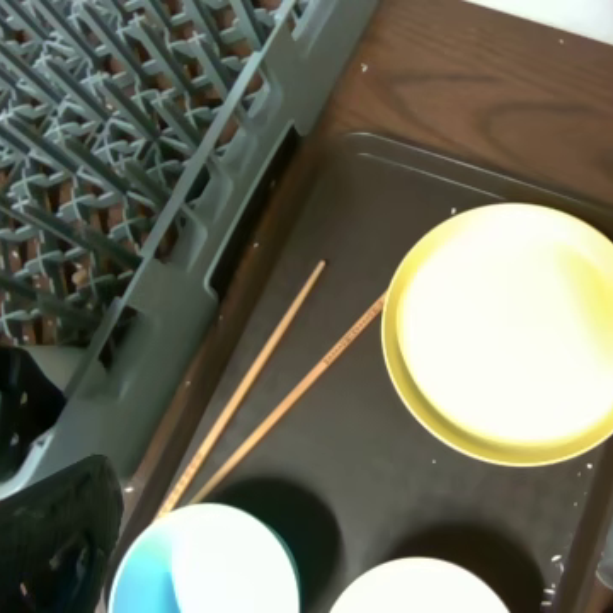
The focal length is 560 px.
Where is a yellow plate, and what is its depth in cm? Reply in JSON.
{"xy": [520, 324], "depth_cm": 39.9}
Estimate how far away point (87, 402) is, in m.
0.336
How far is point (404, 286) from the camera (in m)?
0.405
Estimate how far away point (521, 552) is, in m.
0.361
